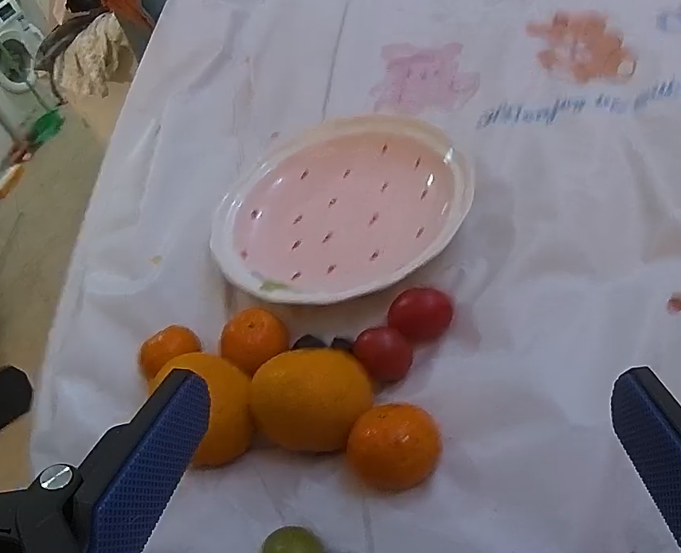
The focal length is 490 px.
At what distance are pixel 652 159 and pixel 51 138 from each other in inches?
107.08

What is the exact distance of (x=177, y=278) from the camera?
1.172 feet

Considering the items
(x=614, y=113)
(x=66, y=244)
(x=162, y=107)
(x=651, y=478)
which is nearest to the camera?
(x=651, y=478)

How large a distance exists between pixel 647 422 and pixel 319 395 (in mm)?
168

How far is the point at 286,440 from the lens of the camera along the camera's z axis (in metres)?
0.238

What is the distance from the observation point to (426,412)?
8.86 inches

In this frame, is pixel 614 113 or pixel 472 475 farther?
pixel 614 113

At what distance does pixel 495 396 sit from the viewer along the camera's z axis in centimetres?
23.2

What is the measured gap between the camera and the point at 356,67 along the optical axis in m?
0.500

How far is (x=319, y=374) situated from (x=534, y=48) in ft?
1.278

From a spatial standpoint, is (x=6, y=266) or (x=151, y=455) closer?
(x=151, y=455)

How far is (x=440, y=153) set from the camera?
364 millimetres

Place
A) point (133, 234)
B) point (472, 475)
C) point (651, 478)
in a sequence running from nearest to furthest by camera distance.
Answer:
point (651, 478) → point (472, 475) → point (133, 234)

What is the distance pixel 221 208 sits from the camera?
384 millimetres

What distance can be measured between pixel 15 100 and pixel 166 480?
2.985m

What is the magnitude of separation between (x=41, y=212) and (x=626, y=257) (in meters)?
2.017

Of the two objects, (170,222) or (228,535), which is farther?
(170,222)

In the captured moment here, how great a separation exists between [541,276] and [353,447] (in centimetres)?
14.9

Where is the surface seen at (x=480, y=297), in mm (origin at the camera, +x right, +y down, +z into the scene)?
(83, 13, 283)

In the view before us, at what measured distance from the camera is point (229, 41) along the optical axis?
1.919 feet

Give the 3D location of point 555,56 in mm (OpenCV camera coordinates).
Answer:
(205, -214, 410)

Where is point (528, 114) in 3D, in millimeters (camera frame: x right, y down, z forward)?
(154, -135, 371)

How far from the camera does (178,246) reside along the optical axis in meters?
0.381
